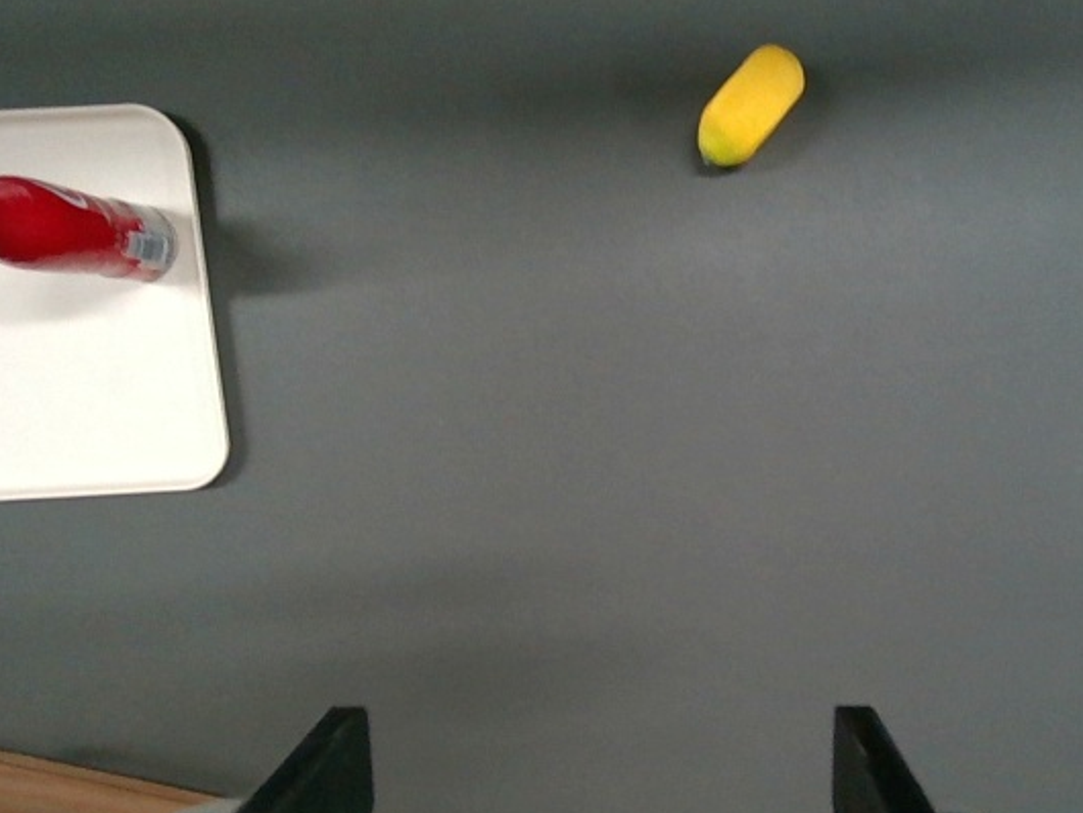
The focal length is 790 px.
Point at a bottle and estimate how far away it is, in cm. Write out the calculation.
Position in the image: (35, 225)
Endpoints: (72, 271), (80, 193)
Apparent size = sqrt((80 - 72)^2 + (271 - 193)^2) = 78 px
Physical size: about 4.5 cm
Depth = focal length * physical size / apparent size = 790 * 4.5 / 78 = 45.6 cm
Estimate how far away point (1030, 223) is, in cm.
56.4
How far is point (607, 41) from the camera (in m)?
0.538
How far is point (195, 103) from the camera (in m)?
0.536
